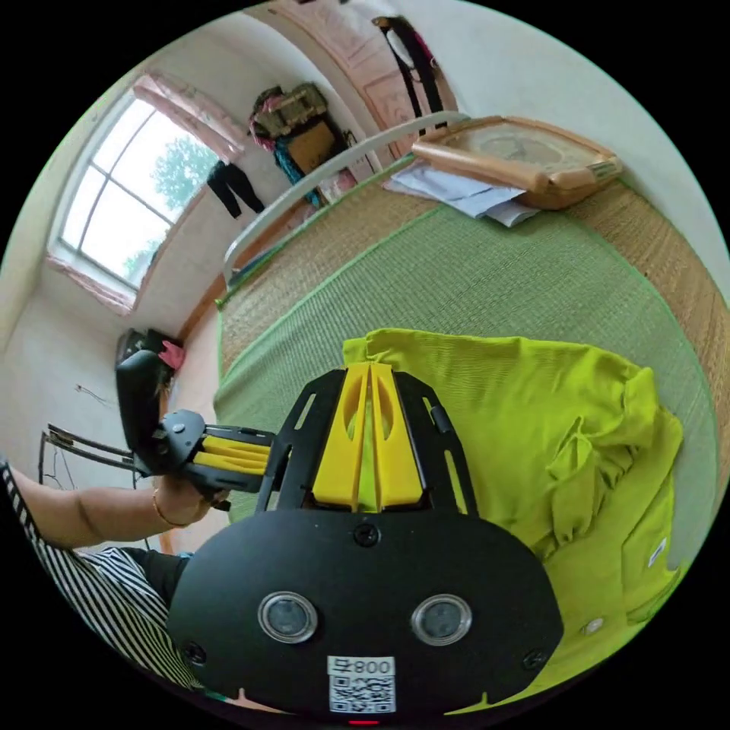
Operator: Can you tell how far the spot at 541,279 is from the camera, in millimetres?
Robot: 186
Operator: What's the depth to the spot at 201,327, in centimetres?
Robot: 233.9
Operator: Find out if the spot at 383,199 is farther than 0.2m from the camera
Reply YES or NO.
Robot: YES
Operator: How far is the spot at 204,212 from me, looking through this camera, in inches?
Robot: 59.0
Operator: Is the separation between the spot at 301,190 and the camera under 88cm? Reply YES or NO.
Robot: YES
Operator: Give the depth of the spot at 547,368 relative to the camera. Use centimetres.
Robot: 15.8
